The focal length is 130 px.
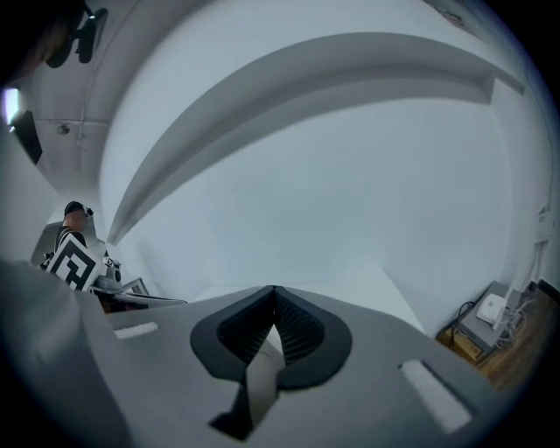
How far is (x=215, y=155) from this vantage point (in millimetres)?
500

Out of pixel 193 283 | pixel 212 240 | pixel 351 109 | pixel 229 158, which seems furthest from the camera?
pixel 193 283

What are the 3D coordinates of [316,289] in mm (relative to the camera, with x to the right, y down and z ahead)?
(132, 235, 424)

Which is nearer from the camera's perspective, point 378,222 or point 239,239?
point 378,222

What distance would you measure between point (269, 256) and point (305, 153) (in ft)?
1.309

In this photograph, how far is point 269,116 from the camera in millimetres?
407

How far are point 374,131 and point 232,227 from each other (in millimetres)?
632

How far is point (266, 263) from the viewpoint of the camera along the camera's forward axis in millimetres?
525

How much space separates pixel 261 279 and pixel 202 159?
0.602 metres

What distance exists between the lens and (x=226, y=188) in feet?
1.685

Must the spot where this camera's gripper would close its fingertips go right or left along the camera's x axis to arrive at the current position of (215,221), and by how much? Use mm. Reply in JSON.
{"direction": "left", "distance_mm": 276}

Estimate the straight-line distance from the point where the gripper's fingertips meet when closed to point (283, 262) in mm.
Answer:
409

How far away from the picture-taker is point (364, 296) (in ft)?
1.047

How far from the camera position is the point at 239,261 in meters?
0.565

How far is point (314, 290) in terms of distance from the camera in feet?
1.390

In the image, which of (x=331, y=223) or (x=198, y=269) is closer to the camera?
(x=331, y=223)

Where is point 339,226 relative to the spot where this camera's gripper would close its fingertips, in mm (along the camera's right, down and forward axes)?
(209, -39, 306)

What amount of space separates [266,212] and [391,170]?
45.0 centimetres

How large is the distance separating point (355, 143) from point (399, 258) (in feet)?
1.393

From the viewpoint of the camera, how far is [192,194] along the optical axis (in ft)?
1.905

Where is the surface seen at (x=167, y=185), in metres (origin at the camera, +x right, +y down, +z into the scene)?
(-0.658, -0.220, 0.635)

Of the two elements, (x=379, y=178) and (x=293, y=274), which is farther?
(x=293, y=274)

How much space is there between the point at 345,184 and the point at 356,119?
0.225m

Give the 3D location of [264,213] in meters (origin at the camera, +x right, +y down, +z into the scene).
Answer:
(-0.051, -0.030, 0.484)

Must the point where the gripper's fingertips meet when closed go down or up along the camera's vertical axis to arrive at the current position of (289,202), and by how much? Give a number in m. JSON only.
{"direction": "up", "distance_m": 0.120}

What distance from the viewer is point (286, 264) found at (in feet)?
1.634

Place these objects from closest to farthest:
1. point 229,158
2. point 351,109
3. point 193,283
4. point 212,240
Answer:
1. point 351,109
2. point 229,158
3. point 212,240
4. point 193,283
